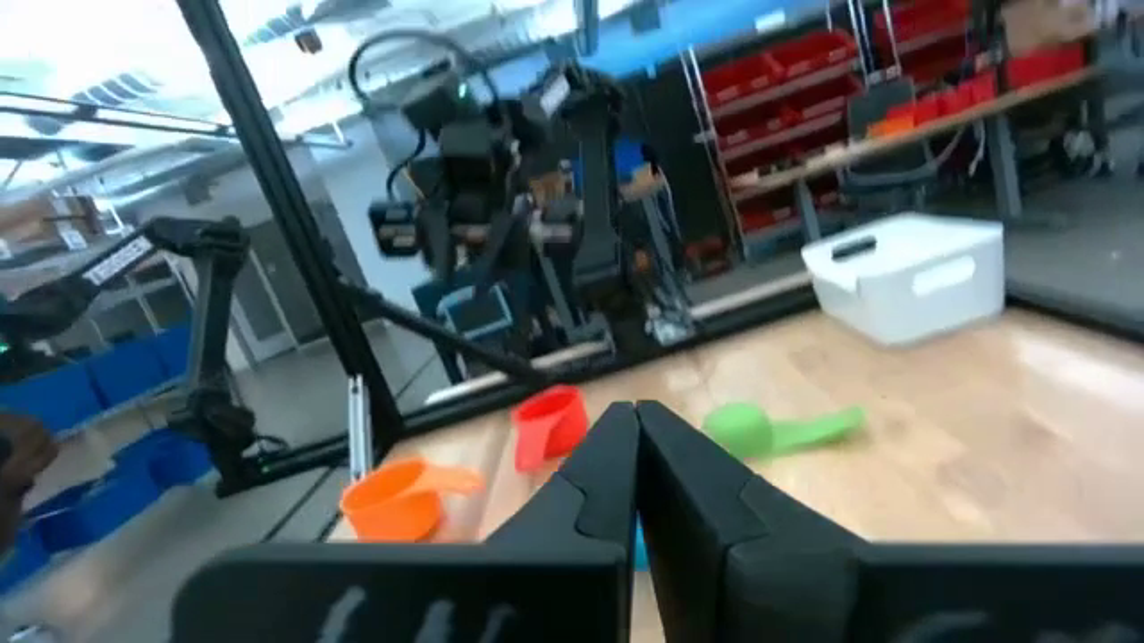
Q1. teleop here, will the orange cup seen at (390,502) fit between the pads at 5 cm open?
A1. No

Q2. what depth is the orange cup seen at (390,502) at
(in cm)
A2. 49.5

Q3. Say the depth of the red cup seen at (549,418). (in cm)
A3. 55.8

